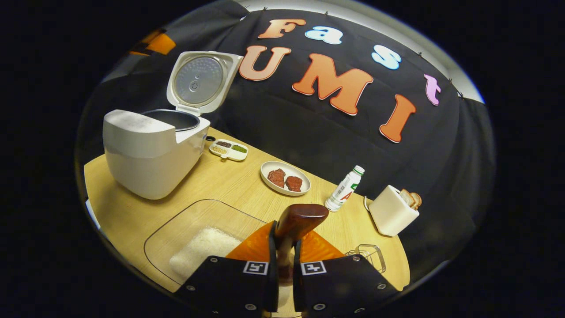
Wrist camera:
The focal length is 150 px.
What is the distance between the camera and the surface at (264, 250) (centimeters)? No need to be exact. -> 9 centimetres or so.
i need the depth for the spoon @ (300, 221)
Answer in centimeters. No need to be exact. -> I'd say 8 centimetres.
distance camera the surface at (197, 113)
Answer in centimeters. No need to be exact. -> Estimated at 41 centimetres.
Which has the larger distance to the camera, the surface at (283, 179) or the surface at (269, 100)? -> The farther one is the surface at (269, 100).
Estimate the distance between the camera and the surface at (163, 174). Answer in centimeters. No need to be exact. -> I'd say 20 centimetres.
